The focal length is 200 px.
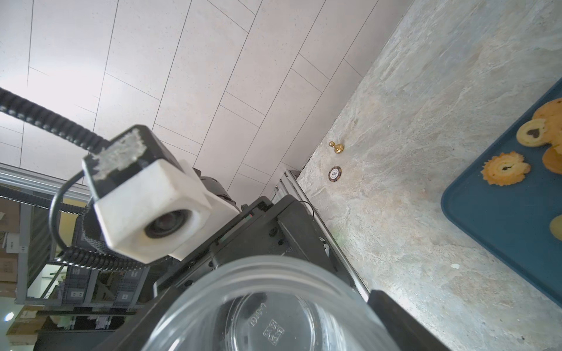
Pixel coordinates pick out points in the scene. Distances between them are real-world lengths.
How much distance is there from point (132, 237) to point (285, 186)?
62.3 centimetres

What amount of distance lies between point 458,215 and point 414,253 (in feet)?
0.269

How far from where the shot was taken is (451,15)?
0.380m

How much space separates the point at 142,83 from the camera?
19.20 inches

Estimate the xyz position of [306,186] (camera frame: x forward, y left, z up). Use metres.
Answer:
(0.610, -0.106, -0.001)

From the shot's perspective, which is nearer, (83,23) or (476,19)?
(476,19)

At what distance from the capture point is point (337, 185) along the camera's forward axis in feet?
1.645

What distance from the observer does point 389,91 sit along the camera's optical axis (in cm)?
45.1

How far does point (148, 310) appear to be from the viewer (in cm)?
7.8

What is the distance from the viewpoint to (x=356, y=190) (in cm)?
44.9

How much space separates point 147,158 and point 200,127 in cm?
53.4

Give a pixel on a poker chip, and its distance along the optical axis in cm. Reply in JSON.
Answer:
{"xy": [334, 173], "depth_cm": 52.3}

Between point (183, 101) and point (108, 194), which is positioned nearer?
point (108, 194)

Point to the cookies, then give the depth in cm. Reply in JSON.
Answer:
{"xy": [505, 168], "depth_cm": 25.5}

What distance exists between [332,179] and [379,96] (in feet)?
0.701

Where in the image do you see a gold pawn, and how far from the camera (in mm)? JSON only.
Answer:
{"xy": [335, 146], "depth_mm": 526}

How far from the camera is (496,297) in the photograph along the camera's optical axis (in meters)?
0.237

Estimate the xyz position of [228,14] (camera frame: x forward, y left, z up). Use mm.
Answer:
(459, 101, 374)

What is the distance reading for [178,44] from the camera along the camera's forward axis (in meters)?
0.466

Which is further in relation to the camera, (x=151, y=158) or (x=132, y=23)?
(x=132, y=23)
